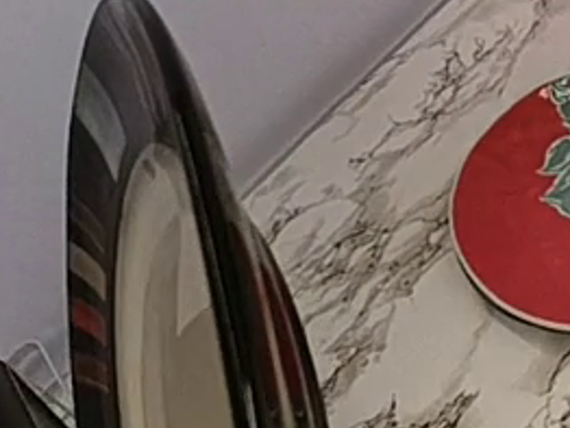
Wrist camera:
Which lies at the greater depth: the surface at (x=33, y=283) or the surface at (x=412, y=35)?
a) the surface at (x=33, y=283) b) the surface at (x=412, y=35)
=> b
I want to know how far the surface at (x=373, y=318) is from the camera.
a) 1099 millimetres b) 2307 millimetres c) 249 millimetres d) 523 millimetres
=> d
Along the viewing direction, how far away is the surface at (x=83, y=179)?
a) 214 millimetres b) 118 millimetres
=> a
